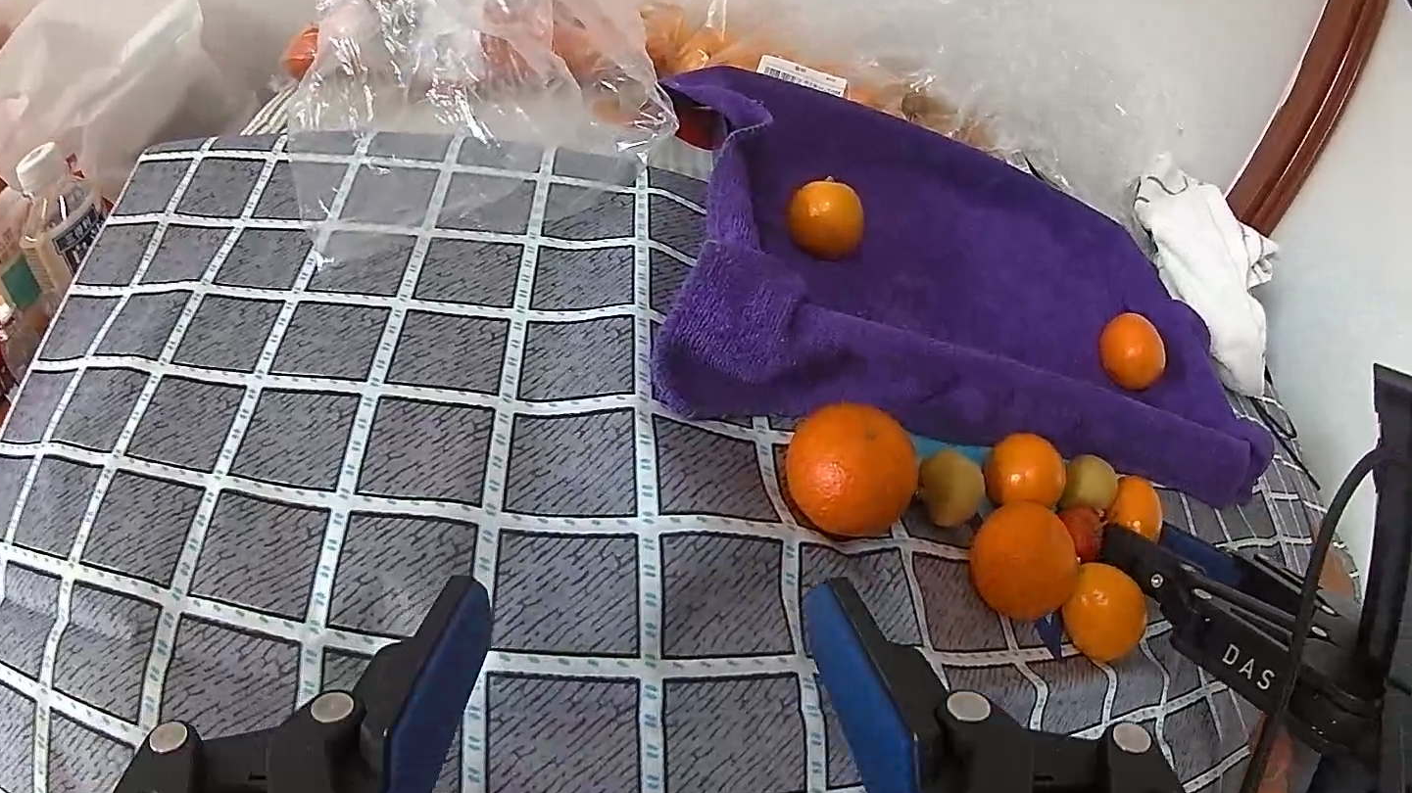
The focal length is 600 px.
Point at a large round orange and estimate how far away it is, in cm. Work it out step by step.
Pixel: (852, 466)
Edges: (848, 537), (855, 404)
Apparent span = √((855 − 848)² + (537 − 404)²) = 133 px
Actual span ≈ 3.9 cm
Distance from the camera = focal length × actual span ÷ apparent span = 600 × 3.9 ÷ 133 = 17.6 cm
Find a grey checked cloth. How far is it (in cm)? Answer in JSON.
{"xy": [248, 462], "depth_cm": 14.9}
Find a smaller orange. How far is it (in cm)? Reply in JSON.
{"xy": [825, 219], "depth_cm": 22.9}
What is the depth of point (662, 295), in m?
0.213
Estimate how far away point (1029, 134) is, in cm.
34.0
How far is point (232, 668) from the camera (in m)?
0.115
